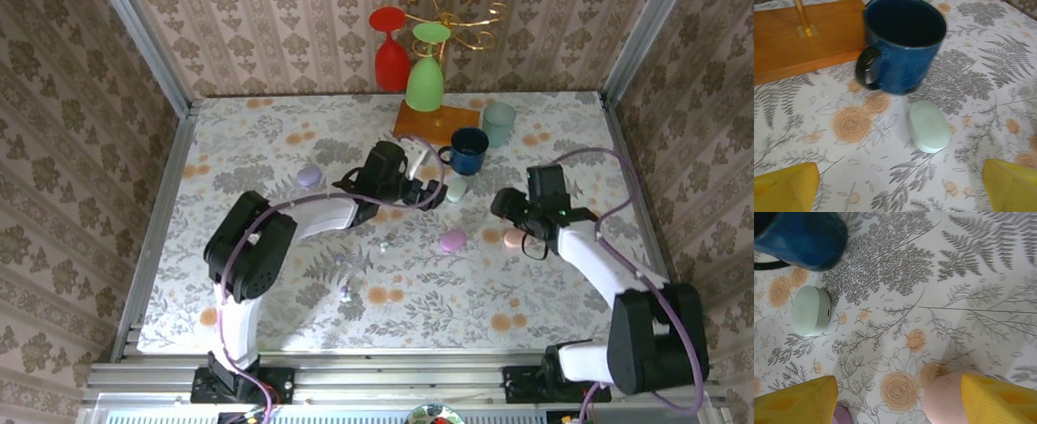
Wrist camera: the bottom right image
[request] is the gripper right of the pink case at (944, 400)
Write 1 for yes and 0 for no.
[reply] 0
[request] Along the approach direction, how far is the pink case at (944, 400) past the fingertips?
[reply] 2.6 cm
